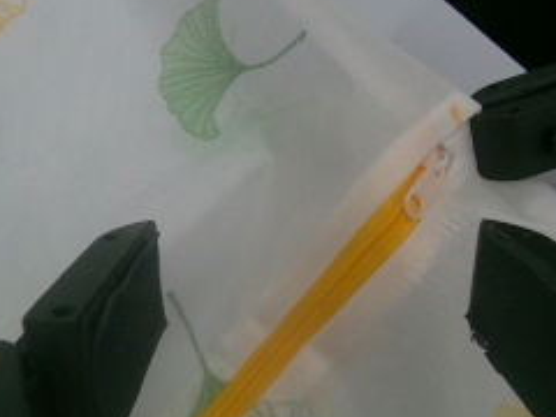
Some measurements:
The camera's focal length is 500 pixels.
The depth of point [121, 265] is 8.7 cm.
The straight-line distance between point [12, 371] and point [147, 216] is 10.9 cm.
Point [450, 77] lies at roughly 27.0 cm from the camera.
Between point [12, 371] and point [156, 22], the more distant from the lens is point [156, 22].
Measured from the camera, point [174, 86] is 19.7 cm away.
